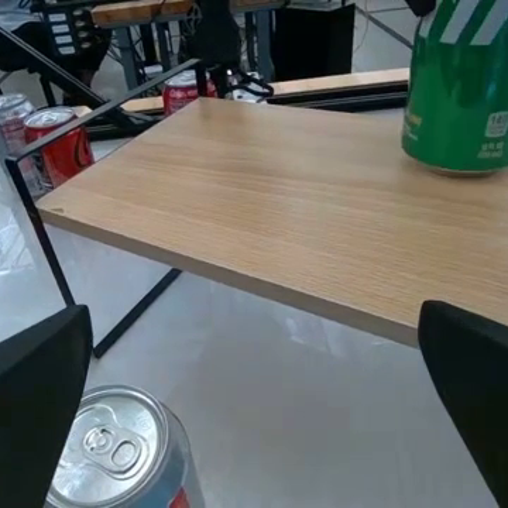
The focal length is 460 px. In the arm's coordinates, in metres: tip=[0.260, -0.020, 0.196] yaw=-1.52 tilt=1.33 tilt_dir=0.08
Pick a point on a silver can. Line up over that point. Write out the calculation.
Silver can: at (124, 466)
Spot straight below the gripper: (268, 465)
Error right in the picture ≈ -0.053 m
Error up in the picture ≈ 0.017 m
Picture right, in the arm's axes = (cos(yaw), sin(yaw)) = (cos(-1.52), sin(-1.52)) = (0.051, -0.999)
Picture up, in the arm's axes = (-sin(yaw), cos(yaw)) = (0.999, 0.051)
Move = error right · picture right + error up · picture up = -0.053 · (0.051, -0.999) + 0.017 · (0.999, 0.051) = (0.014, 0.054) m
New position = tip + move = (0.260, -0.020) + (0.014, 0.054) = (0.274, 0.034) m
Distance to move = √(0.014² + 0.054²) = 0.056 m
Lined up before moving (within 0.02 m)? 0.056 ≥ 0.02, so no
